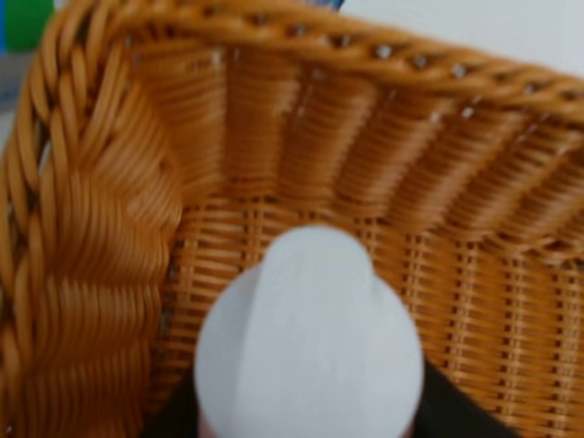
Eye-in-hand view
Input: From the camera's point of view, is pixel <313, 112> more than 26 cm away? Answer yes or no.
Output: no
Input: From the camera's point of view, is pixel <163, 83> more than 11 cm away? Answer yes or no.
Output: yes
Input: From the camera's point of view, is pixel <77, 380> more than 37 cm away? Answer yes or no.
Output: no
Input: From the camera's point of view, is pixel <349, 48> more than 30 cm away? Answer yes or no.
Output: no
Input: From the camera's point of view, is pixel <262, 90> more than 33 cm away? Answer yes or no.
Output: no
Input: From the camera's point of view, is pixel <67, 379> more than 40 cm away? Answer yes or no.
Output: no
Input: Say the depth of pixel <536, 279>. Tell me briefly.
Output: Along the camera's viewing axis, pixel <536, 279> is 22.2 cm out.
